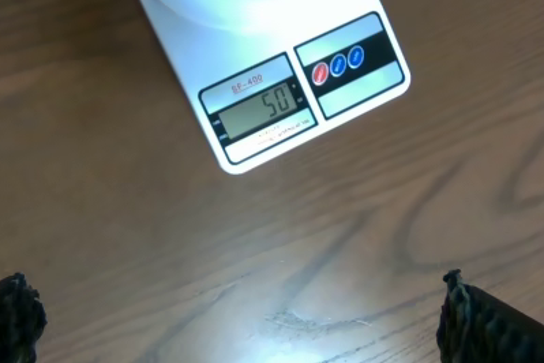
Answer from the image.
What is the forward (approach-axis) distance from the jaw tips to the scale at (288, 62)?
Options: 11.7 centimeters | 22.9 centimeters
22.9 centimeters
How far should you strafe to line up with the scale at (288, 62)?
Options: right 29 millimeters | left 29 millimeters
right 29 millimeters
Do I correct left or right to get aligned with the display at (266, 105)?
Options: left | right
right
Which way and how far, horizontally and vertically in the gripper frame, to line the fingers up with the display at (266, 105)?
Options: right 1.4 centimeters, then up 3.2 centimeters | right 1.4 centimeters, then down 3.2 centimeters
right 1.4 centimeters, then down 3.2 centimeters
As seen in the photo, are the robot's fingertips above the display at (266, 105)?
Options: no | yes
no
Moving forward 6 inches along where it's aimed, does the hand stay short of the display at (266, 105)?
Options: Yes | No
Yes
